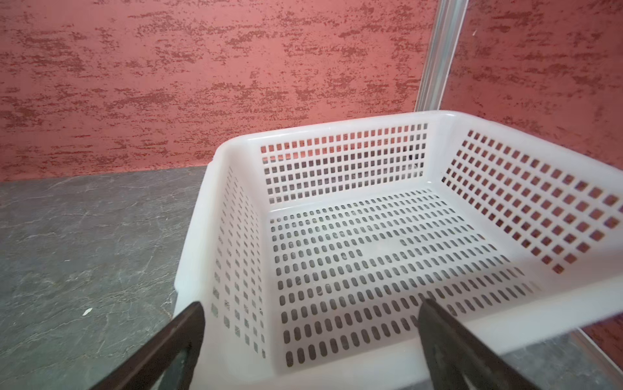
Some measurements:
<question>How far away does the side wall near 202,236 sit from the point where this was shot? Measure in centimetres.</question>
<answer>14.9 centimetres</answer>
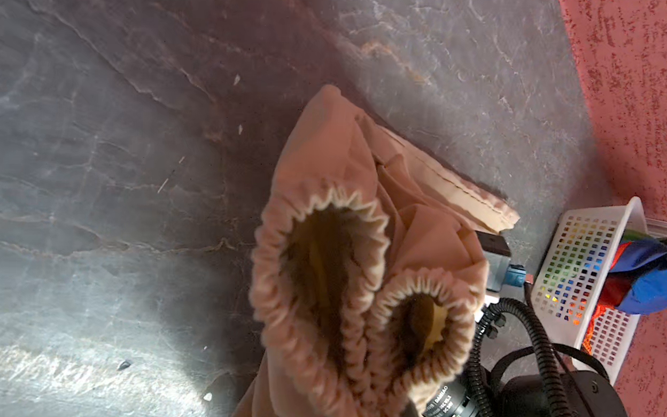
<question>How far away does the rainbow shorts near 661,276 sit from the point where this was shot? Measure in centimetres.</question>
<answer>46.0 centimetres</answer>
